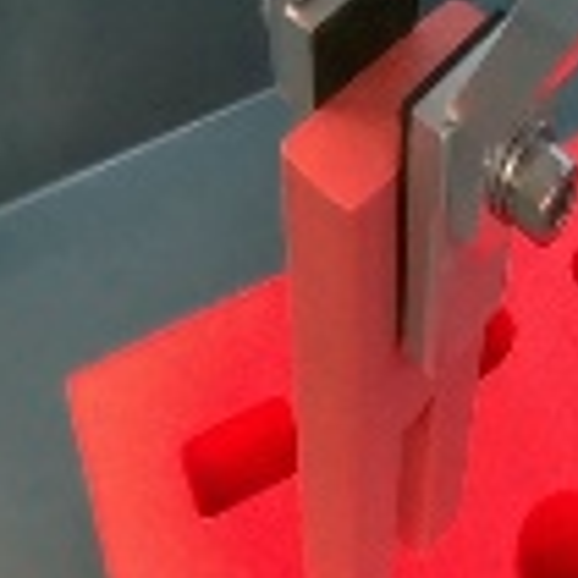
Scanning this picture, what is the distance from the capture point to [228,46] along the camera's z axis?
426 mm

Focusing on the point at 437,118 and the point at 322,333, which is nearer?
the point at 437,118

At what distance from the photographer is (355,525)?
161 mm

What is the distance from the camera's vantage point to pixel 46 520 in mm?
317

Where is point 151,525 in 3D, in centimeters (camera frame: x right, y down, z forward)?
(-4.0, 5.2, 25.2)

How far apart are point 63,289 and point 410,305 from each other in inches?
10.62

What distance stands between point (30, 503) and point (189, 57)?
0.179m

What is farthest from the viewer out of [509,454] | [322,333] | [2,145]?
[2,145]

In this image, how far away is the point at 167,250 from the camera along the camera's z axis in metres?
0.387

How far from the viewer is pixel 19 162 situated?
0.408m

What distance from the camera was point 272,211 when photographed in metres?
0.394

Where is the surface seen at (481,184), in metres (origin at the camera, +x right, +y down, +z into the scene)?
(0.027, -0.011, 0.119)

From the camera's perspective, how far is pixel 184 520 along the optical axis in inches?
9.90

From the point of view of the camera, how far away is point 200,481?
0.907 ft

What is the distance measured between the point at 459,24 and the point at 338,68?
0.069 feet

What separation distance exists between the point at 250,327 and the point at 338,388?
0.149 metres

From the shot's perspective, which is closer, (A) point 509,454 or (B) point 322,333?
(B) point 322,333

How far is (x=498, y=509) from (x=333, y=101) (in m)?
0.142

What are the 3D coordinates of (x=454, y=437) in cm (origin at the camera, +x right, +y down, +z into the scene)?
(3.5, 2.3, 17.8)

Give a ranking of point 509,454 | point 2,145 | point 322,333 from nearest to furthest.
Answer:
1. point 322,333
2. point 509,454
3. point 2,145

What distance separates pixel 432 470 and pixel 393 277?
0.056 metres

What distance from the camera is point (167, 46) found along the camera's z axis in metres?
0.416
